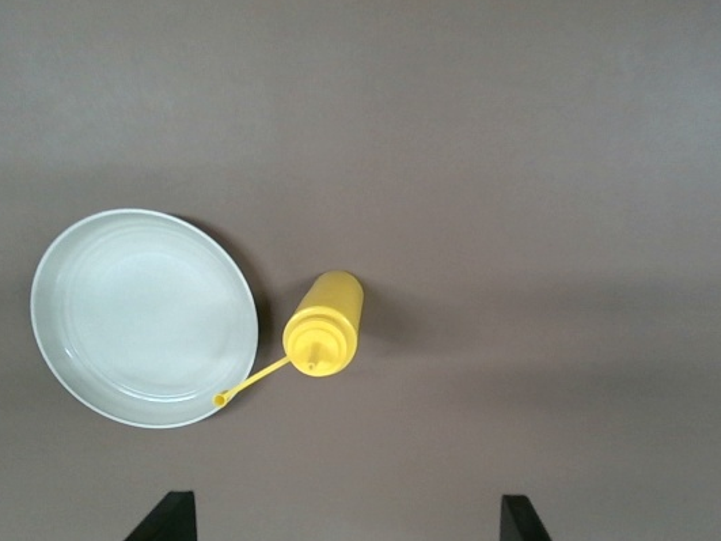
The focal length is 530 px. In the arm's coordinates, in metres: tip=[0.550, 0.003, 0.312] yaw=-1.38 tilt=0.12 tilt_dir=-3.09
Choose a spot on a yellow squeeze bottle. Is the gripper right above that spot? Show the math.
Yellow squeeze bottle: pixel (319, 340)
Where the gripper would land: (377, 301)
Gap right in the image ≈ -0.034 m
Gap up in the image ≈ 0.004 m
Image right, in the arm's axes = (cos(yaw), sin(yaw)) = (cos(-1.38), sin(-1.38)) = (0.190, -0.982)
Image up, in the arm's axes = (-sin(yaw), cos(yaw)) = (0.982, 0.190)
Move = gap right × image right + gap up × image up = -0.034 × (0.190, -0.982) + 0.004 × (0.982, 0.190) = (-0.003, 0.034) m
Goal = tip + move = (0.550, 0.003) + (-0.003, 0.034) = (0.547, 0.037) m
Distance to move = √((-0.003)² + 0.034²) = 0.034 m
Lined up (within 0.02 m)? 0.034 ≥ 0.02, so no
